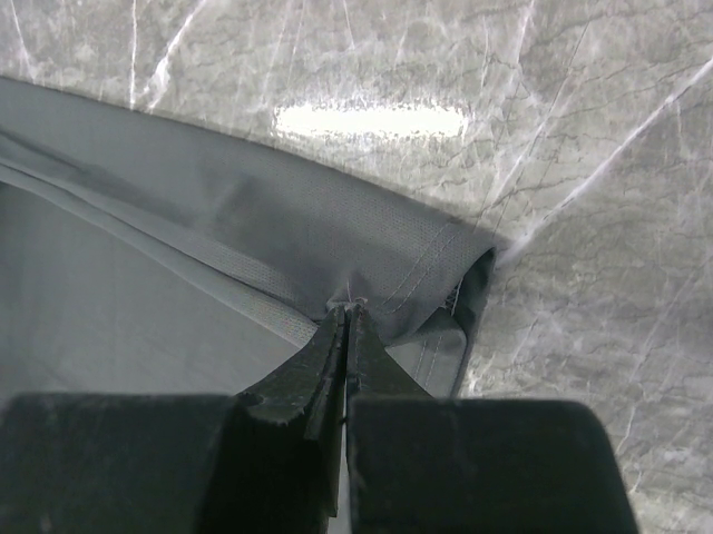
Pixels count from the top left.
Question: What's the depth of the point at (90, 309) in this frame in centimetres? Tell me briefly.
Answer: The depth of the point at (90, 309) is 35.3 cm.

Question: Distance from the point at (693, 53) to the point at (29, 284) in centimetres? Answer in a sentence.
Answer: The real-world distance between the point at (29, 284) and the point at (693, 53) is approximately 49.4 cm.

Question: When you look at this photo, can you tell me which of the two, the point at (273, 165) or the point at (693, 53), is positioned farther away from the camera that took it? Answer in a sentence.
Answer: Comparing the point at (273, 165) with the point at (693, 53), the object at greater depth is the point at (273, 165).

